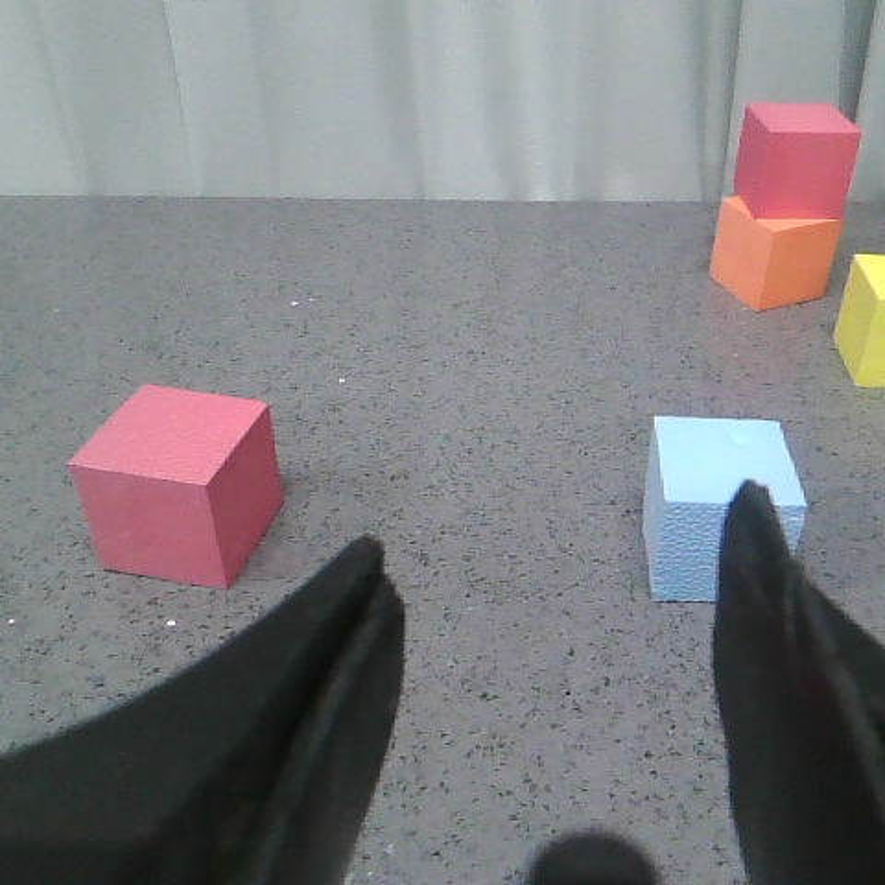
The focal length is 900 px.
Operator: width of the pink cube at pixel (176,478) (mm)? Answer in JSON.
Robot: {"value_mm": 94}
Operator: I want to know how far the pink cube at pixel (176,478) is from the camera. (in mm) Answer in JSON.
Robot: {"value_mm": 367}
